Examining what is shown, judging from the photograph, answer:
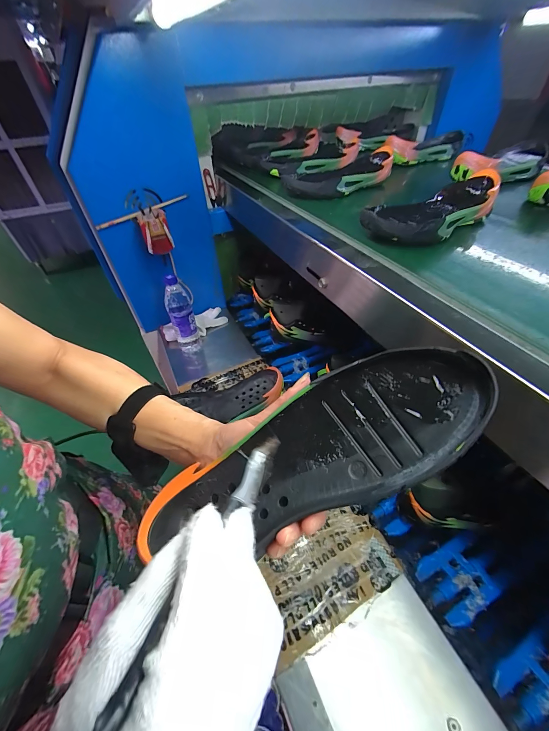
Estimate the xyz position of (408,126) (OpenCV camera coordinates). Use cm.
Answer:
(40.9, -72.9, 88.2)

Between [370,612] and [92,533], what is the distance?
0.411 metres

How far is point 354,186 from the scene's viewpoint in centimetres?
60.4

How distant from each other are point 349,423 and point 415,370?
64mm

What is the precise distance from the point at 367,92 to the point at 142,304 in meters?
0.851

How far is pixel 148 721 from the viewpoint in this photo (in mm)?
111

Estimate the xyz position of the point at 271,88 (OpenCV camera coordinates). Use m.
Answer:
(-0.007, -0.662, 0.691)

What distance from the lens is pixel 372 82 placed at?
0.762 metres

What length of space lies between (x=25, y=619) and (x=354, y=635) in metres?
0.433

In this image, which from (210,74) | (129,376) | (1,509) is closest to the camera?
(1,509)

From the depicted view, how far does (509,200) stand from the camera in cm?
56.9

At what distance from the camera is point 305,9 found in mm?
508

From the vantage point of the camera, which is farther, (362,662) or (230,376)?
(230,376)

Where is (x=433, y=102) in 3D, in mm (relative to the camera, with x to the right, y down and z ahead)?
(466, -772, 846)

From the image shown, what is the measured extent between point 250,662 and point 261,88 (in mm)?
957

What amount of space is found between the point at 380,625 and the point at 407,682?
0.061 m

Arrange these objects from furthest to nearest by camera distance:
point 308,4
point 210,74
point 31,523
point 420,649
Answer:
point 210,74, point 308,4, point 420,649, point 31,523

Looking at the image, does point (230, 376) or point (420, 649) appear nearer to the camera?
point (420, 649)

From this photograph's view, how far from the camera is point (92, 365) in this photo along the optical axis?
31.9cm

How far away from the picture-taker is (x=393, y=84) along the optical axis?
0.785 metres

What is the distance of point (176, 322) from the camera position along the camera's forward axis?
76.3 centimetres

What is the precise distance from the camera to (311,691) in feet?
1.236

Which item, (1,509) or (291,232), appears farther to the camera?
(291,232)
